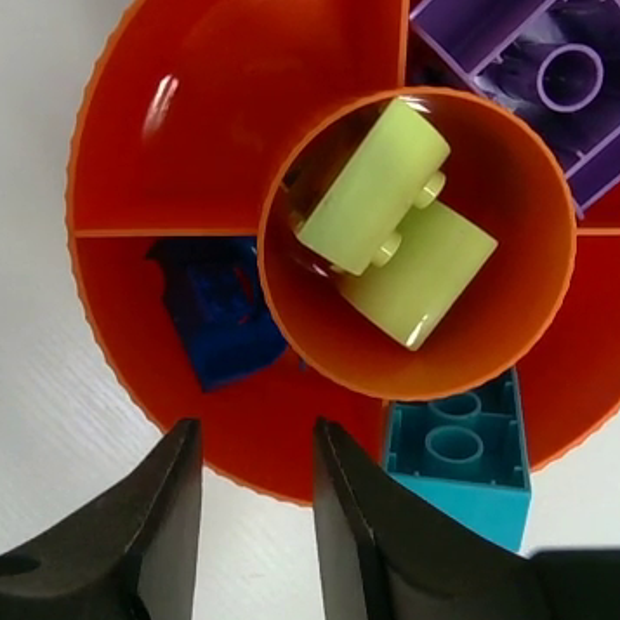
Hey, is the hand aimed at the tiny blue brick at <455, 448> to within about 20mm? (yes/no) No
